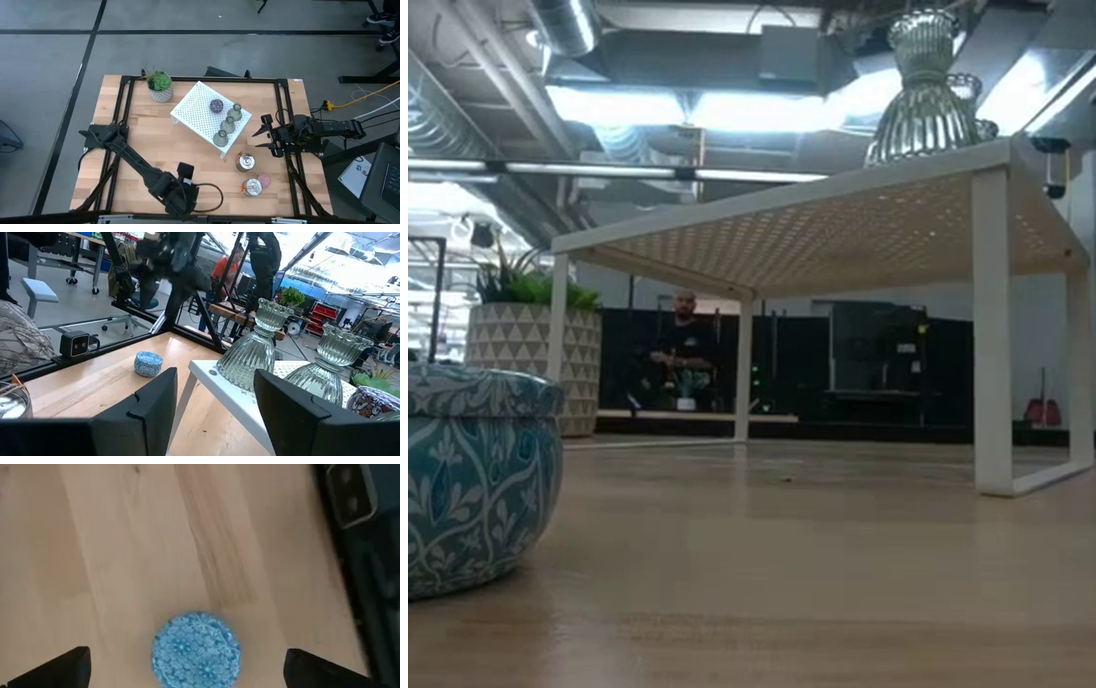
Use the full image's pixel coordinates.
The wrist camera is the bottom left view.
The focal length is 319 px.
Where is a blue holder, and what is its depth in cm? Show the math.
Position in the image: (197, 655)
Opposite edges: (151, 656), (240, 656)
Apparent size = 240 − 151 = 89 px
Real size ≈ 6.1 cm
Distance from the camera = focal length × real size / apparent size = 319 × 6.1 / 89 = 21.9 cm
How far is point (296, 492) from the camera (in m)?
0.24
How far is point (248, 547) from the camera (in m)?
0.25
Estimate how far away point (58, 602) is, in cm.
27.8
